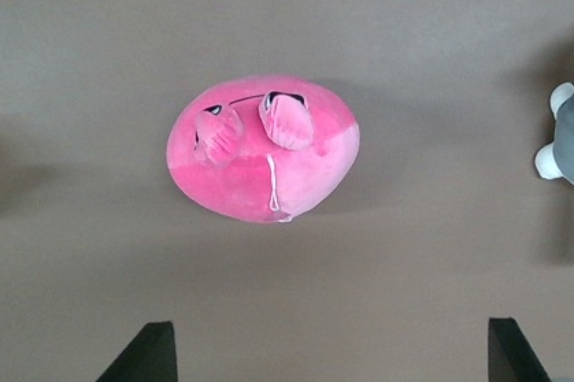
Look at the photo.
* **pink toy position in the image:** (269,145)
